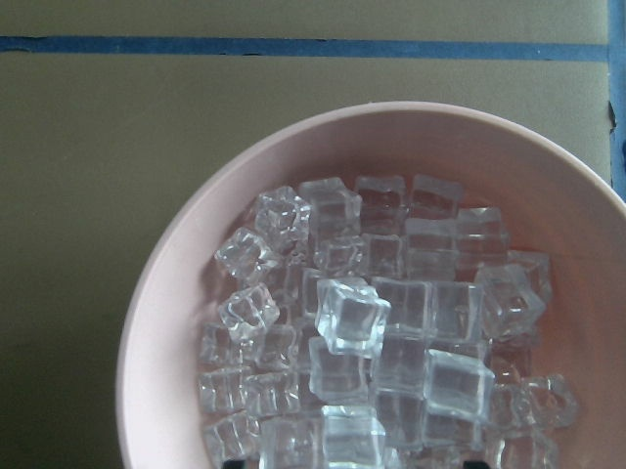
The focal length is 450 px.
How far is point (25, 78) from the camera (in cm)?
25.8
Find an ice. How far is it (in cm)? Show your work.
Location: (250, 310)
Endpoints: (225, 324), (273, 300)
Size in the image = sqrt((273 - 225)**2 + (324 - 300)**2) = 54 px
Actual size ~ 2.4 cm
Depth = focal length * actual size / size in the image = 450 * 2.4 / 54 = 20.0 cm
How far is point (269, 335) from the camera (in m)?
0.20
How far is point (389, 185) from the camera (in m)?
0.21
